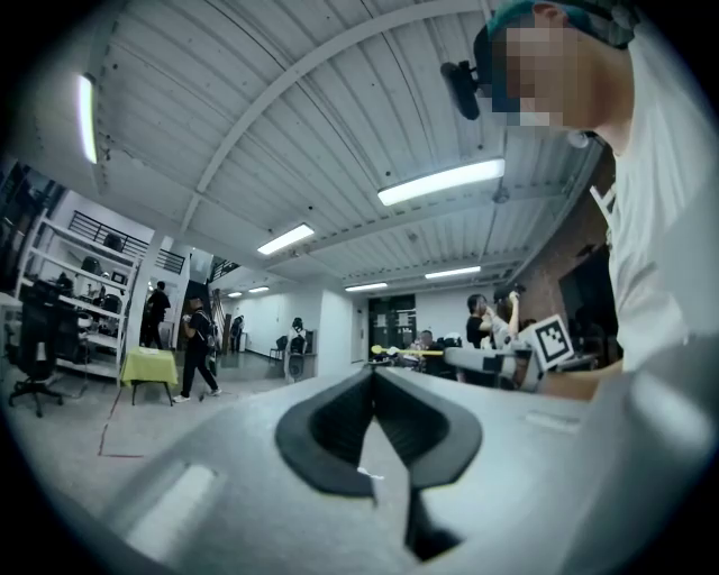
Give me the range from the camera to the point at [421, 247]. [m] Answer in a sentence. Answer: That's 3.49 m.
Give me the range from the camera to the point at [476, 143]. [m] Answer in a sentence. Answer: That's 1.26 m.
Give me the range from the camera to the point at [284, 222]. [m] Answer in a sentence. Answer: That's 2.65 m.
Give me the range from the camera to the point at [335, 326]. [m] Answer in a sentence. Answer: That's 4.77 m.
